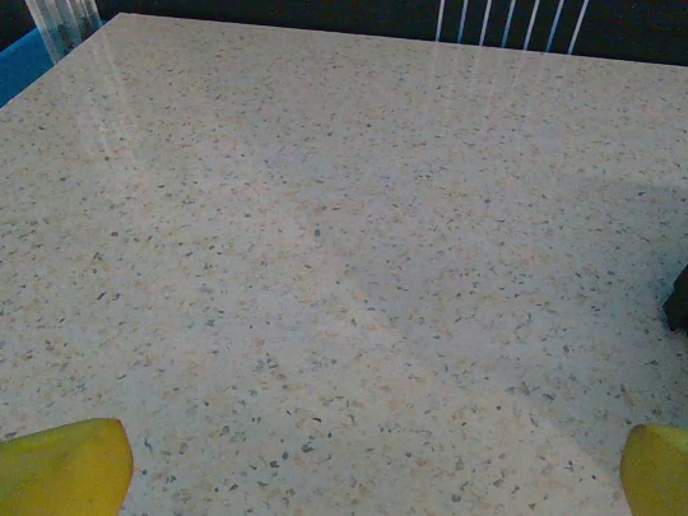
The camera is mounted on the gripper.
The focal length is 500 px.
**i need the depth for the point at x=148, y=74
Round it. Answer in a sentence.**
The point at x=148, y=74 sits about 0.37 m away.

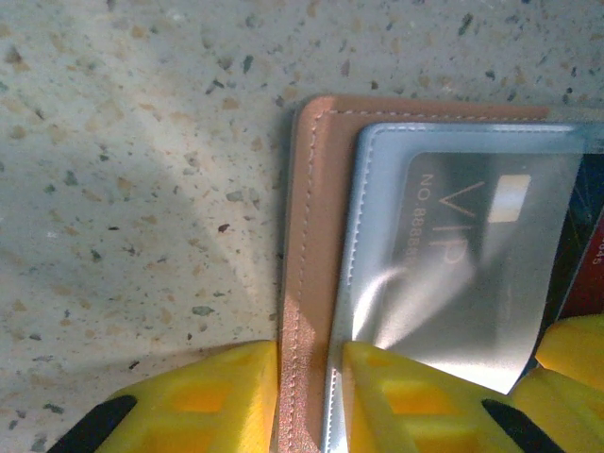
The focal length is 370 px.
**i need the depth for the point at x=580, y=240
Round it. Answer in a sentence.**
The point at x=580, y=240 sits about 0.09 m away.

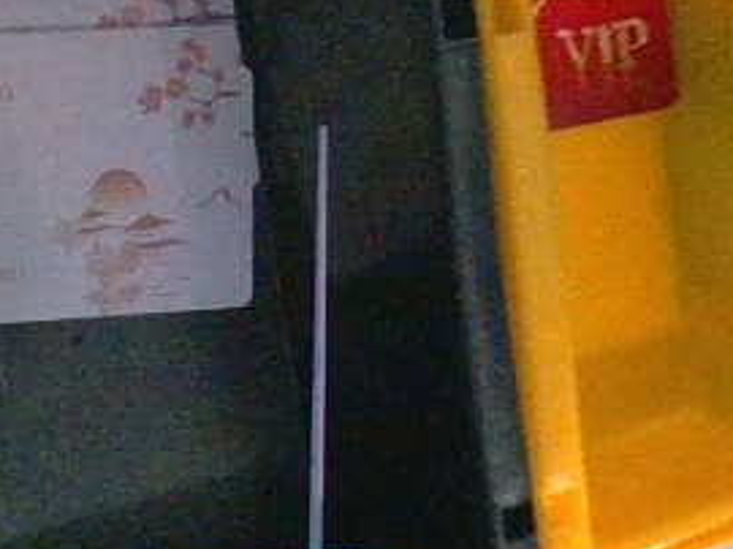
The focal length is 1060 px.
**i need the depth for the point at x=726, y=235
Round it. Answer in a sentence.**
The point at x=726, y=235 sits about 0.29 m away.

